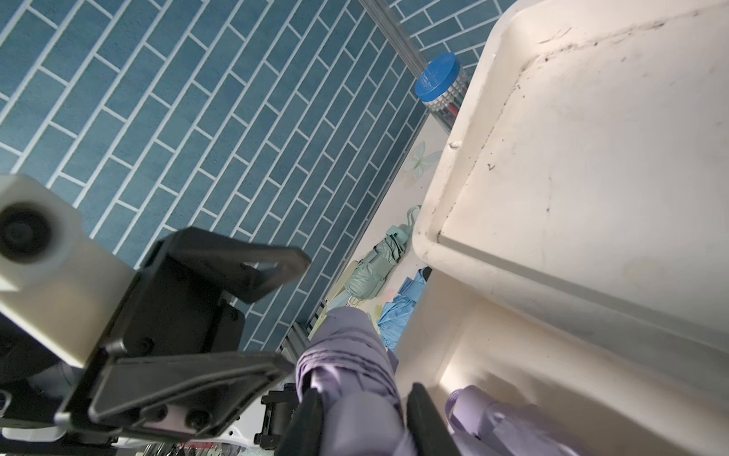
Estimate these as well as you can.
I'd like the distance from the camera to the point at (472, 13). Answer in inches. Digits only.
23.8
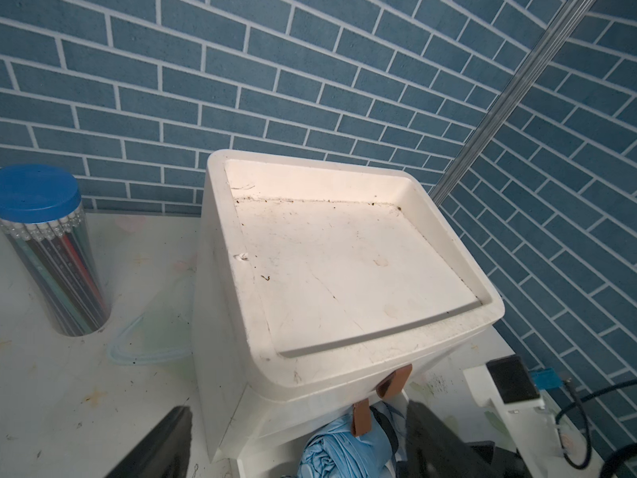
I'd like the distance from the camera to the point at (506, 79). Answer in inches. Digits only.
26.6
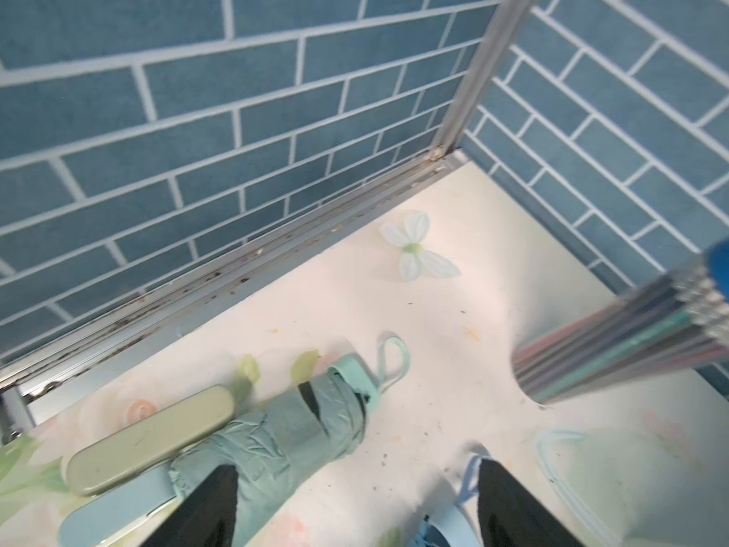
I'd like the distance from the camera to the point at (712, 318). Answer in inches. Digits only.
7.8
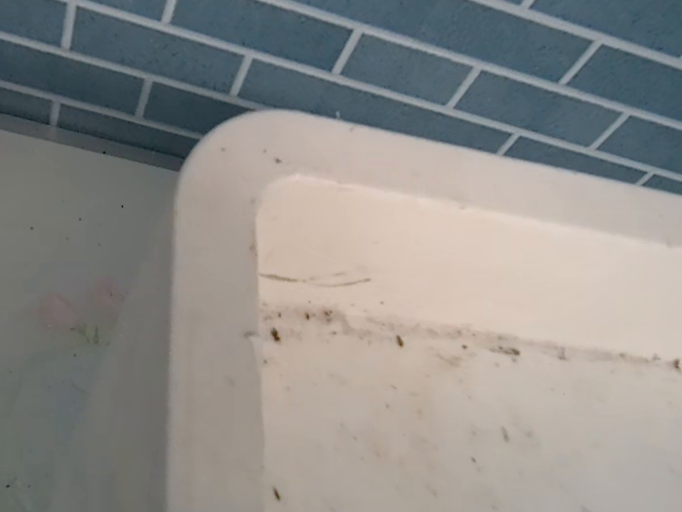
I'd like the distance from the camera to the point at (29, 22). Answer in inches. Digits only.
15.4
